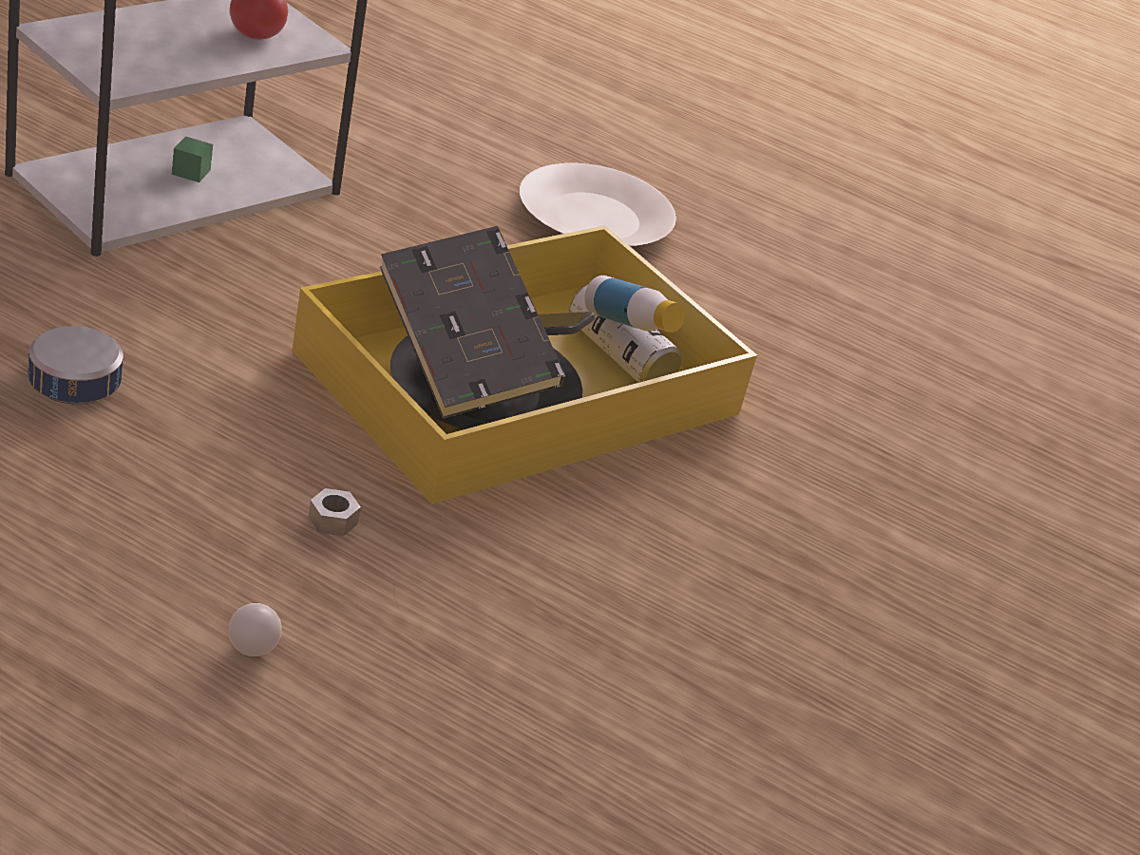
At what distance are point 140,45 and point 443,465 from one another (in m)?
0.601

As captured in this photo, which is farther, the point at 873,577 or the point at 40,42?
the point at 40,42

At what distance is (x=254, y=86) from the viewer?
2.216 metres

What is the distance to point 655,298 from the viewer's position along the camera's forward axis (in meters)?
1.879

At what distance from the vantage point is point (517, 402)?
188.2 centimetres

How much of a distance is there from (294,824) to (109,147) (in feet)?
3.235

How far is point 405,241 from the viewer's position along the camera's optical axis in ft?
6.891

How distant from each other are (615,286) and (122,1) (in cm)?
91.0

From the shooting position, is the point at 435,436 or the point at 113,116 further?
the point at 113,116

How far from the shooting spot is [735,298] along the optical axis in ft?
7.023

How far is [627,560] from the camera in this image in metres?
1.727

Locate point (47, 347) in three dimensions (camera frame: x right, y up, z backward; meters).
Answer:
(-0.484, 0.074, -1.758)

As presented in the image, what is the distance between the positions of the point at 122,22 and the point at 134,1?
47.0cm

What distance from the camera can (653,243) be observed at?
2205 millimetres

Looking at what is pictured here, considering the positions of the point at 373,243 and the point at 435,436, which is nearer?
the point at 435,436

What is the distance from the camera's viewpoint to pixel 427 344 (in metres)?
1.788

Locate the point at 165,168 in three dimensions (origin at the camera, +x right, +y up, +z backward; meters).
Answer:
(-0.449, 0.287, -2.104)
